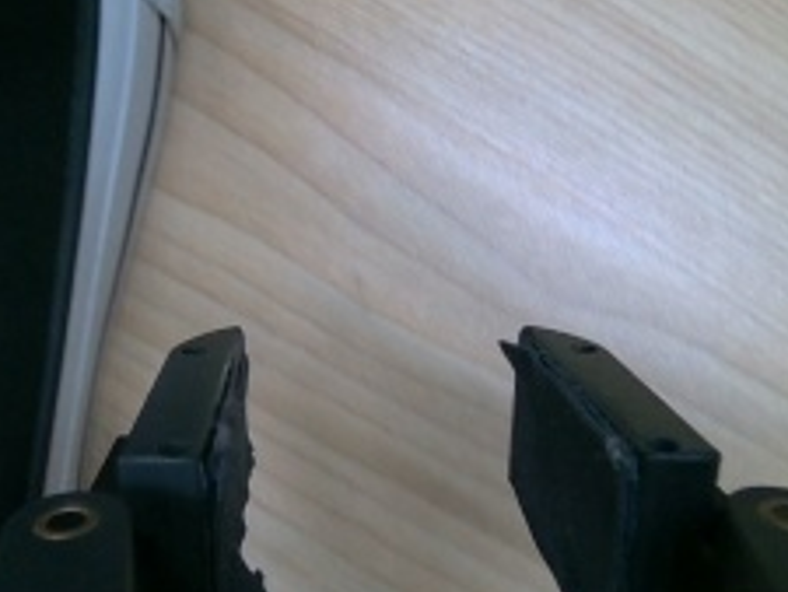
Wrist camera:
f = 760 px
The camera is 15 centimetres above the work surface.
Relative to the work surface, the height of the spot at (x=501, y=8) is 0 centimetres.
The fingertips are 4 centimetres off the work surface.
